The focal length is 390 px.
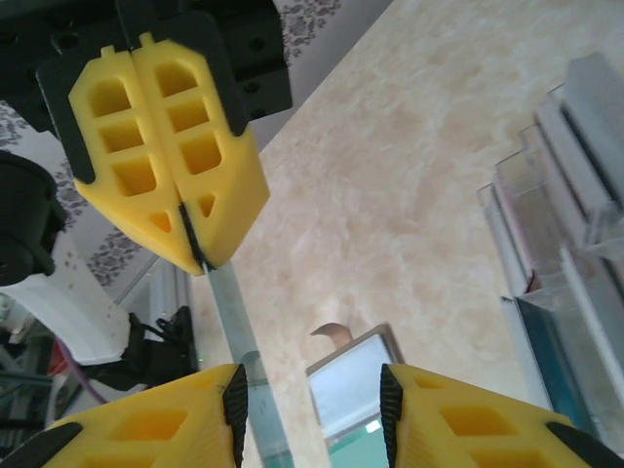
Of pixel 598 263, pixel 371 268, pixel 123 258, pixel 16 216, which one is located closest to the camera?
pixel 598 263

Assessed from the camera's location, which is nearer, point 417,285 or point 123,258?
point 417,285

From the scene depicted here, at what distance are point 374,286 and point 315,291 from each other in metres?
0.085

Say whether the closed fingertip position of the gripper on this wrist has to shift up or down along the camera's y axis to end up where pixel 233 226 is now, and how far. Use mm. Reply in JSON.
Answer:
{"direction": "up", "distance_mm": 39}

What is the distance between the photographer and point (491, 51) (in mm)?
410

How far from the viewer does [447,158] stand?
0.399m

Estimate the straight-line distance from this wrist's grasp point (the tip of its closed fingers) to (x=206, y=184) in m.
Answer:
0.060

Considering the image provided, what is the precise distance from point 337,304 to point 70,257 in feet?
0.902

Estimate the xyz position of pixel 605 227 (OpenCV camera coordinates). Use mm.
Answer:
(157, -6, 203)

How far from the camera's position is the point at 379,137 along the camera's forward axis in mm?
481

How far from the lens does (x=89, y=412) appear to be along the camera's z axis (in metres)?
0.067

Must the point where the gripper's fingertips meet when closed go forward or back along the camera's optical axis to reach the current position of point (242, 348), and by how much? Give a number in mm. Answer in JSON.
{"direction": "forward", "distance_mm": 22}

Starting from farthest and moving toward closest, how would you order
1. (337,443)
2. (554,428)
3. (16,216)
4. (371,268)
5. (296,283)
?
(296,283)
(371,268)
(337,443)
(16,216)
(554,428)

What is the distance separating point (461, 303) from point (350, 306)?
0.400 feet

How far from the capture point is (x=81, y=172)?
0.341 feet

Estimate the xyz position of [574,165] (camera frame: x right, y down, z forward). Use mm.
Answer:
(150, -42, 217)

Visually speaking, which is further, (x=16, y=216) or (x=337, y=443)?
(x=337, y=443)

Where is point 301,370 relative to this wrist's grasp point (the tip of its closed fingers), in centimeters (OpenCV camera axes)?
(-1.2, 11.1, 33.2)

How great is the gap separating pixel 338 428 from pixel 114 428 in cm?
33.3

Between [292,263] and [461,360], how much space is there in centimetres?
25.3

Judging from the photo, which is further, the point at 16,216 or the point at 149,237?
the point at 16,216

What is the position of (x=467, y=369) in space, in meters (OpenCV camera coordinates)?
(0.125, 0.105, 0.307)

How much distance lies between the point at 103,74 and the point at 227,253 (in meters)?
0.061

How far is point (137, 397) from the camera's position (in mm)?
72

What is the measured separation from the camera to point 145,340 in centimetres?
53.7

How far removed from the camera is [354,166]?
494 millimetres

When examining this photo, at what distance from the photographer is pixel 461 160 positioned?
0.385 metres
